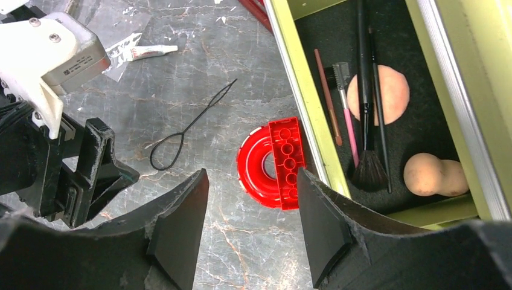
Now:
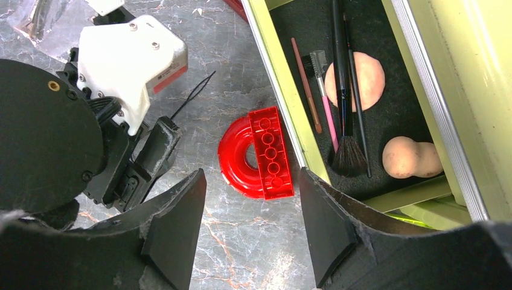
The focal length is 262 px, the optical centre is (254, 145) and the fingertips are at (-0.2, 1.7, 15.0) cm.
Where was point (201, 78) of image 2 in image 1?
[222, 85]
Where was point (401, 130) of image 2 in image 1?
[425, 147]
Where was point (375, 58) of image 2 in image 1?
[400, 72]
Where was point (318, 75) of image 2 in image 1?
[340, 87]
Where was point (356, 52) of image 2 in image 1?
[381, 66]
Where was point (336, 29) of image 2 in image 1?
[361, 41]
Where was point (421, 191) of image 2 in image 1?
[444, 209]
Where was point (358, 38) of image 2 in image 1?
[383, 51]
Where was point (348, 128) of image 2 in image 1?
[369, 143]
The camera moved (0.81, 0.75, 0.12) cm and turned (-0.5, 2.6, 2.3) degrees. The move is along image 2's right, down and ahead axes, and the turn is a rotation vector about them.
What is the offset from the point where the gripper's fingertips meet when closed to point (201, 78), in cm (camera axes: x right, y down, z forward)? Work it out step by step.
In image 1: (222, 85)
Lens distortion: small
With the camera's turn undone = (222, 85) rotated by (0.5, -2.6, -2.3) degrees = (207, 84)
Parallax in x = 207 - 201 = 6 px, too small to triangulate
Depth ≈ 31.1 cm
Right of the camera = (x - centre x) · depth / focal length = (201 - 254) · 31.1 / 262 = -6.3 cm
Down from the camera = (y - centre y) · depth / focal length = (78 - 145) · 31.1 / 262 = -8.0 cm
From the fingertips = (right, down, depth) - fingertips = (-6.3, -8.0, 31.1) - (-0.2, 1.7, 15.0) = (-6.1, -9.7, 16.1) cm
Between the fingers? no
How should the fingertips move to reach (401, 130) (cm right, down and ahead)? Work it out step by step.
In image 1: (425, 147)
Lens distortion: small
With the camera's turn undone = (425, 147) rotated by (0.5, -2.6, -2.3) degrees = (408, 138)
Parallax in y = 138 - 130 = 8 px, too small to triangulate
Depth ≈ 26.3 cm
Right of the camera = (x - centre x) · depth / focal length = (401 - 254) · 26.3 / 262 = 14.8 cm
Down from the camera = (y - centre y) · depth / focal length = (130 - 145) · 26.3 / 262 = -1.5 cm
From the fingertips = (right, down, depth) - fingertips = (14.8, -1.5, 26.3) - (-0.2, 1.7, 15.0) = (15.0, -3.2, 11.3) cm
Between the fingers? no
